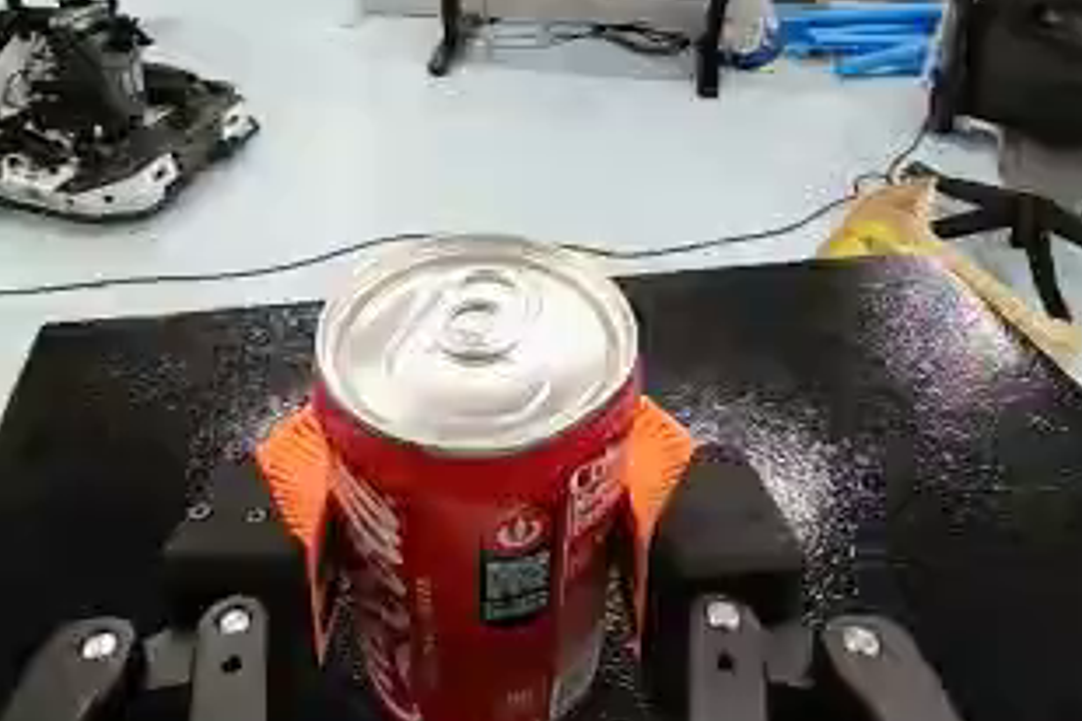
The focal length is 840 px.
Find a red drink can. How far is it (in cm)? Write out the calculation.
Position in the image: (474, 355)
Edges: (334, 495), (621, 495)
Apparent size = 621 - 334 = 287 px
Real size: about 4.8 cm
Distance from the camera = focal length * real size / apparent size = 840 * 4.8 / 287 = 14.0 cm
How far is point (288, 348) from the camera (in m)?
0.400
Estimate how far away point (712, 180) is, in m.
2.197
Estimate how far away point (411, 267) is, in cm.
15.3
